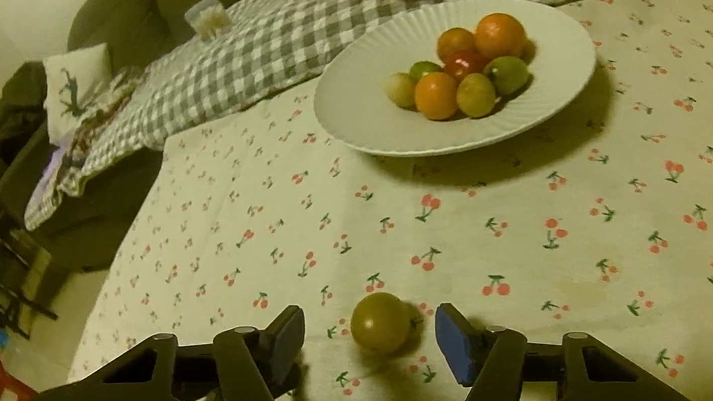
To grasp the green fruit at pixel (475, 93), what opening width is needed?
about 2.6 cm
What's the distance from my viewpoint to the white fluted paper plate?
about 26.7 cm
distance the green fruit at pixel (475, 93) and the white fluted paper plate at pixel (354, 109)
about 9.2 cm
